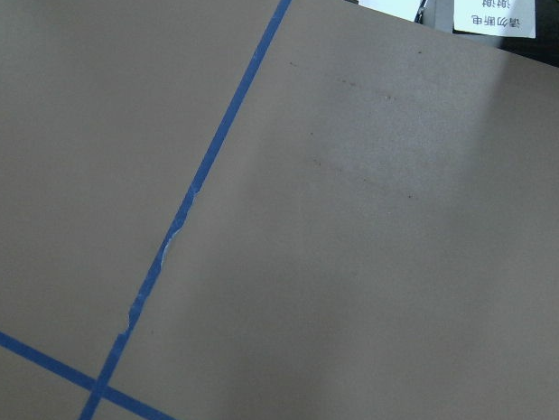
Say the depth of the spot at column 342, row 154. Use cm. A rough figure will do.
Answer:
37
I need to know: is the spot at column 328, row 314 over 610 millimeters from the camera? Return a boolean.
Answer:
false
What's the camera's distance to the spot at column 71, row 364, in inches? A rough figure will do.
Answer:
14
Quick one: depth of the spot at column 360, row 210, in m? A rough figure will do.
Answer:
0.36
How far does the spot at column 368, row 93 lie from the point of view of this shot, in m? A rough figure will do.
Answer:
0.38
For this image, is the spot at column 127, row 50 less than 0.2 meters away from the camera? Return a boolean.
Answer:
false
